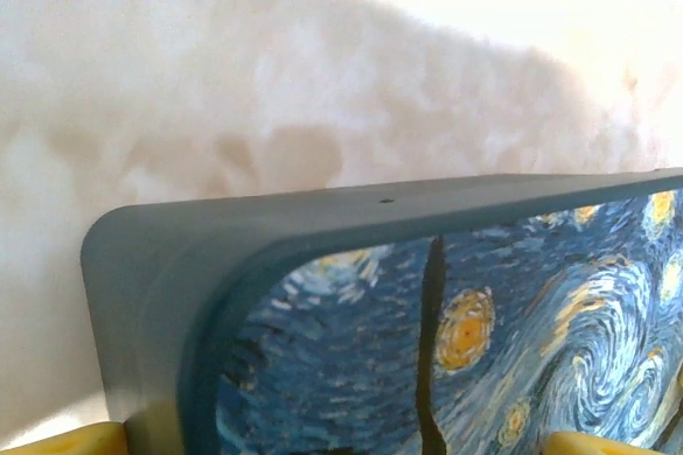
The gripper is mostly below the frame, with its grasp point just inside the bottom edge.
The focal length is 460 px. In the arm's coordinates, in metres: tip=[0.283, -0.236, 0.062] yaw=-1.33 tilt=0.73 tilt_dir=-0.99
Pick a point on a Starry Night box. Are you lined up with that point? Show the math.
Starry Night box: at (342, 368)
Spot straight below the gripper: (340, 451)
Gap right in the picture ≈ -0.022 m
Gap up in the picture ≈ 0.033 m
Picture right, in the arm's axes = (cos(yaw), sin(yaw)) = (cos(-1.33), sin(-1.33)) = (0.238, -0.971)
Picture up, in the arm's axes = (-sin(yaw), cos(yaw)) = (0.971, 0.238)
Move = gap right × picture right + gap up × picture up = -0.022 × (0.238, -0.971) + 0.033 × (0.971, 0.238) = (0.027, 0.029) m
Goal = tip + move = (0.283, -0.236) + (0.027, 0.029) = (0.310, -0.207) m
Distance to move = √(0.027² + 0.029²) = 0.040 m
Lined up (within 0.02 m)? 0.040 ≥ 0.02, so no
